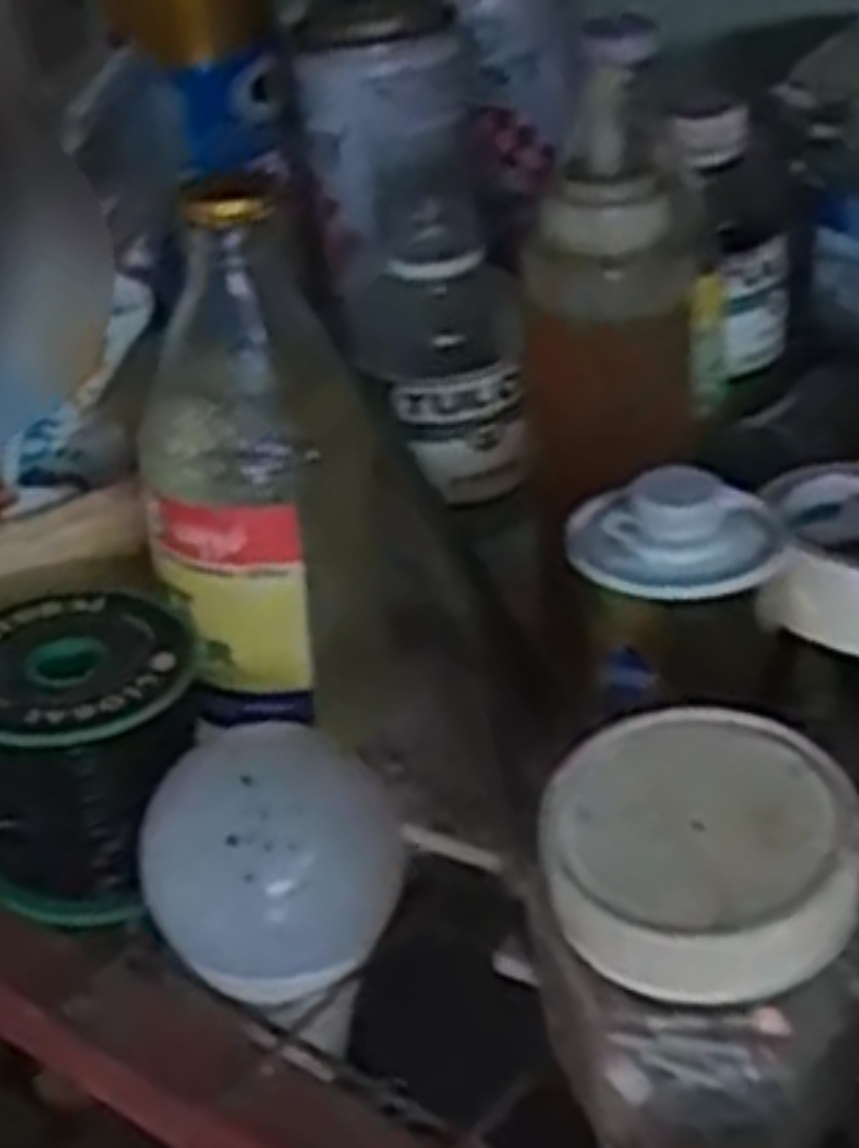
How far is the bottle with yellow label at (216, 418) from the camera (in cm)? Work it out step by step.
Edges: (213, 176), (234, 727)
True size ≈ 15.3 cm
Size in pixels = sqrt((234 - 213)^2 + (727 - 176)^2) = 551 px
Focal length ≈ 1730 px
Depth = focal length * true size / size in pixels = 1730 * 15.3 / 551 = 48.0 cm
